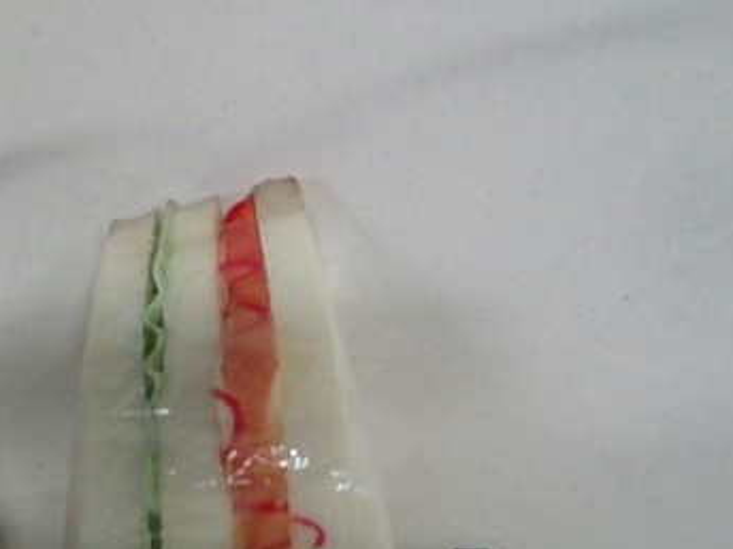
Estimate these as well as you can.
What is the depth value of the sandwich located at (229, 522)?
I'd estimate 5.5 in.
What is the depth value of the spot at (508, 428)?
I'd estimate 8.2 in.
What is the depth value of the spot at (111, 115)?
I'd estimate 7.6 in.
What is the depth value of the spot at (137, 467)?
I'd estimate 5.8 in.
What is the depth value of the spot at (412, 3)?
I'd estimate 7.7 in.
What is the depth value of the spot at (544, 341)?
I'd estimate 8.1 in.
